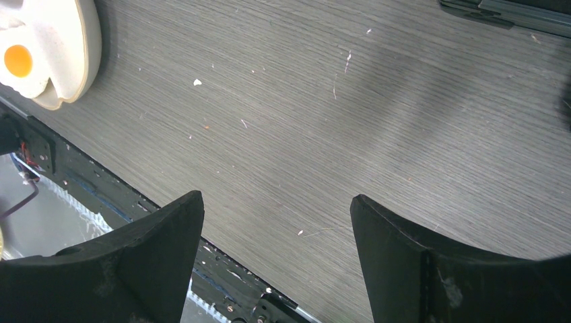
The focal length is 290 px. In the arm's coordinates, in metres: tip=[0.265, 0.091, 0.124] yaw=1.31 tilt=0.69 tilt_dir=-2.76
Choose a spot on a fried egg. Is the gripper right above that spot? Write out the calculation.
Fried egg: pixel (24, 72)
Going straight down, the gripper lands at: (339, 144)
Offset right in the image ≈ -0.405 m
Offset up in the image ≈ 0.056 m
Image right, in the arm's axes = (cos(yaw), sin(yaw)) = (cos(1.31), sin(1.31)) = (0.258, 0.966)
Image up, in the arm's axes = (-sin(yaw), cos(yaw)) = (-0.966, 0.258)
Move = offset right · image right + offset up · image up = -0.405 · (0.258, 0.966) + 0.056 · (-0.966, 0.258) = (-0.159, -0.377) m
Target = tip + move = (0.265, 0.091) + (-0.159, -0.377) = (0.106, -0.286) m
Distance to move = √((-0.159)² + (-0.377)²) = 0.409 m
Lined up (within 0.02 m)? 0.409 ≥ 0.02, so no
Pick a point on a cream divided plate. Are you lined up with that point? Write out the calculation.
Cream divided plate: pixel (50, 29)
Going straight down, the gripper lands at: (339, 144)
Offset right in the image ≈ -0.339 m
Offset up in the image ≈ 0.104 m
Image right, in the arm's axes = (cos(yaw), sin(yaw)) = (cos(1.31), sin(1.31)) = (0.258, 0.966)
Image up, in the arm's axes = (-sin(yaw), cos(yaw)) = (-0.966, 0.258)
Move = offset right · image right + offset up · image up = -0.339 · (0.258, 0.966) + 0.104 · (-0.966, 0.258) = (-0.188, -0.301) m
Target = tip + move = (0.265, 0.091) + (-0.188, -0.301) = (0.077, -0.210) m
Distance to move = √((-0.188)² + (-0.301)²) = 0.355 m
Lined up (within 0.02 m)? 0.355 ≥ 0.02, so no
